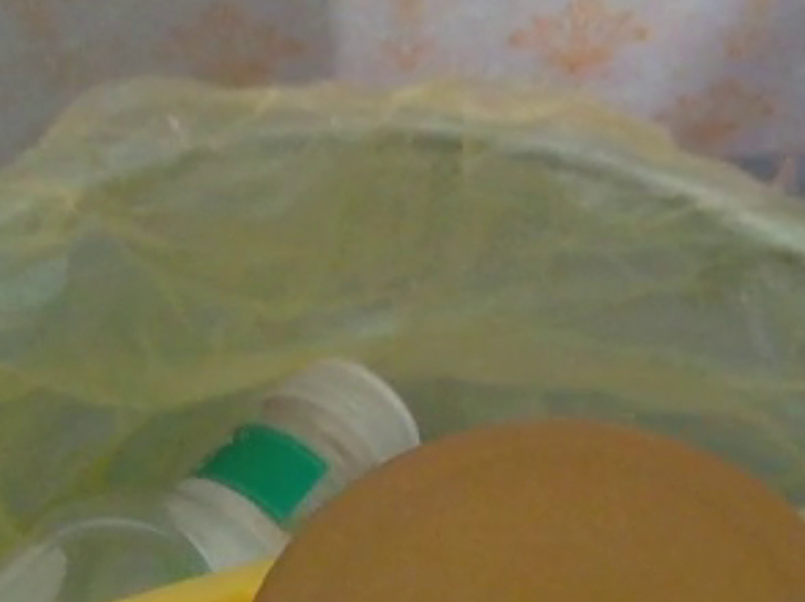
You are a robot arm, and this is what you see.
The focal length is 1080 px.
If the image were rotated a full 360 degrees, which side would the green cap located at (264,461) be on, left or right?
left
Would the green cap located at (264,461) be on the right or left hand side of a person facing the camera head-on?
right
